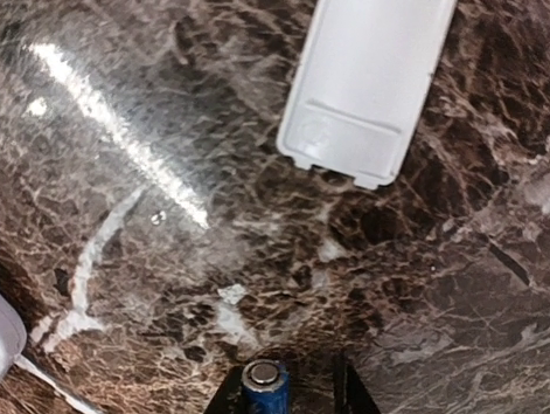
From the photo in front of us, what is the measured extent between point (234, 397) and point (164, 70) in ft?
0.238

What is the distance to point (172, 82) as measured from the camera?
0.244 feet

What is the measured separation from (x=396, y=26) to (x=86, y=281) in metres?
0.092

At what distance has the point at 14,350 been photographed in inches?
3.64

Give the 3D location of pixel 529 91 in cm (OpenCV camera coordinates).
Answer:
(5.2, -2.3, 6.8)

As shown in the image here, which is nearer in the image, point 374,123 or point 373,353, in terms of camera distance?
point 374,123

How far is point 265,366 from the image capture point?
89 mm

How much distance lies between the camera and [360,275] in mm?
86

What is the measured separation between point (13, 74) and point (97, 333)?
71 mm

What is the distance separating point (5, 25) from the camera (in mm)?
72

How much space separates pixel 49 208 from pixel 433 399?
0.113m

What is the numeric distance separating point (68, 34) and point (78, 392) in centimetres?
10.6

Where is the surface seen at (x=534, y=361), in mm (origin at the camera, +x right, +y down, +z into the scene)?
(73, 46, 92)

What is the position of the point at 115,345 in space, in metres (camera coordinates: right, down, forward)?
(-0.044, 0.039, 0.101)

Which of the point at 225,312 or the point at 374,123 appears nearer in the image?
the point at 374,123

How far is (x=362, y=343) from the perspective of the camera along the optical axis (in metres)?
0.092

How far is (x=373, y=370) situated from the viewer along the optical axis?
9.5 centimetres

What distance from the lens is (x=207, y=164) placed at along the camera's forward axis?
80mm

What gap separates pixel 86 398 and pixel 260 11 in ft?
0.405

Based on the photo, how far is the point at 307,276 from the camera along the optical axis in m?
0.087
